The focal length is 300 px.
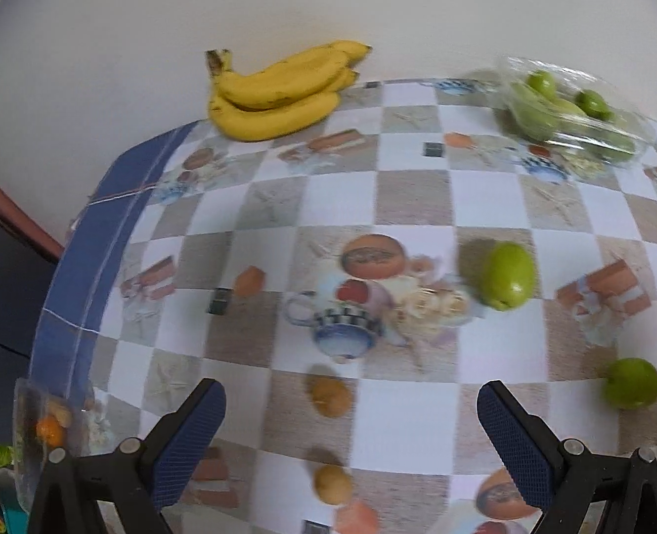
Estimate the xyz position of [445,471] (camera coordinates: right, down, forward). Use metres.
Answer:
(0.072, 0.127, 0.148)

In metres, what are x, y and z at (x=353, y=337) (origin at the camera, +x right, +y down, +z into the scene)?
(0.017, 0.050, 0.208)

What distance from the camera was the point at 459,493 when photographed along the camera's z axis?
138 mm

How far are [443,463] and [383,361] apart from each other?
0.08 metres

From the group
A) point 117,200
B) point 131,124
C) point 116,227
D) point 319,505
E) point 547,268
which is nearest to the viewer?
point 319,505

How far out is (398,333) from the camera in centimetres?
20.1

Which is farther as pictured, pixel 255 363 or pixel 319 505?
pixel 255 363

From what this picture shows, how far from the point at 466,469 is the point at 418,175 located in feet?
0.79

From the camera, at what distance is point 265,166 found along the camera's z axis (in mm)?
324

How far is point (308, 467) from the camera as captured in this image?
6.76 inches

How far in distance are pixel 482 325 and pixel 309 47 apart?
1.306ft

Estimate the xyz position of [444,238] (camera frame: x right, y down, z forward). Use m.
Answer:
(0.090, -0.023, 0.225)

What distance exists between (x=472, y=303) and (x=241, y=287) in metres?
0.18

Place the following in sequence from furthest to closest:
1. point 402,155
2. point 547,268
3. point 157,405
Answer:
point 402,155
point 157,405
point 547,268

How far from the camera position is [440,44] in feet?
0.99

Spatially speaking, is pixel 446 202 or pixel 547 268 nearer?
pixel 547 268

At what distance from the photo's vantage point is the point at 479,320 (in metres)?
0.19

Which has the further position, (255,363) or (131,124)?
(131,124)

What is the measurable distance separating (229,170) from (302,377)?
25.8cm

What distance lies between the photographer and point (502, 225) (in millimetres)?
216

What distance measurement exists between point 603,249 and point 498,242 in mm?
105

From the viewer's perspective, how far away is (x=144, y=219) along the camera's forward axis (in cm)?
35.3

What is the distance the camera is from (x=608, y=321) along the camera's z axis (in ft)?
0.51
